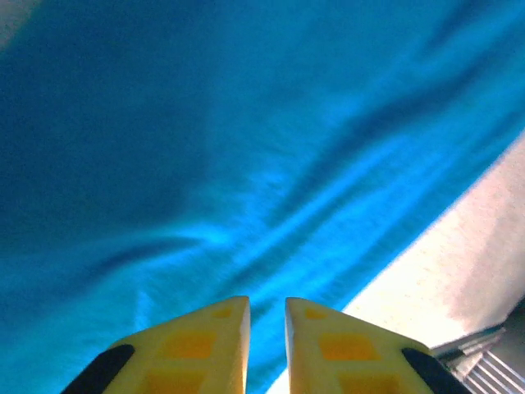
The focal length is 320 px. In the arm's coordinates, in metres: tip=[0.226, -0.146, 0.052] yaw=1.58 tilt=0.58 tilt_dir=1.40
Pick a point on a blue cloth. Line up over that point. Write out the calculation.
Blue cloth: at (203, 152)
Spot straight below the gripper: (207, 235)
Offset right in the picture ≈ 0.002 m
Offset up in the picture ≈ 0.034 m
Picture right, in the arm's axes = (cos(yaw), sin(yaw)) = (cos(1.58), sin(1.58)) = (-0.009, 1.000)
Picture up, in the arm's axes = (-sin(yaw), cos(yaw)) = (-1.000, -0.009)
Move = offset right · picture right + offset up · picture up = 0.002 · (-0.009, 1.000) + 0.034 · (-1.000, -0.009) = (-0.034, 0.002) m
Goal = tip + move = (0.226, -0.146) + (-0.034, 0.002) = (0.192, -0.144) m
Length of the move = √((-0.034)² + 0.002²) = 0.034 m
Lined up before the move (within 0.02 m)? 0.034 ≥ 0.02, so no
